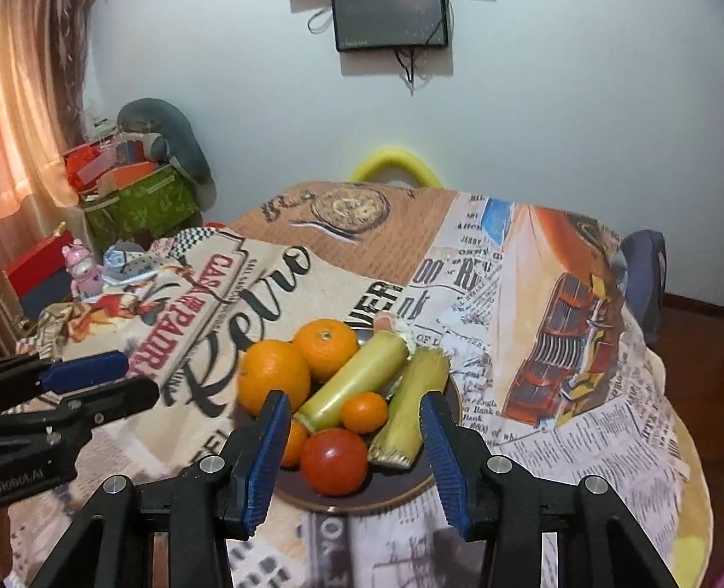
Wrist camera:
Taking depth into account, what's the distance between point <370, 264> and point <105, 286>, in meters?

Roughly 0.616 meters in a straight line.

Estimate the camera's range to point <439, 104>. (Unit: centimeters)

Somewhere near 108.5 centimeters.

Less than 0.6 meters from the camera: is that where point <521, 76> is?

no

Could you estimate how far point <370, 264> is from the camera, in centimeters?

Approximately 47.2 centimeters.

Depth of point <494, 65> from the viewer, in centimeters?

I'd estimate 93.3 centimeters.

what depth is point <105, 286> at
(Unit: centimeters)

61.4 centimeters.

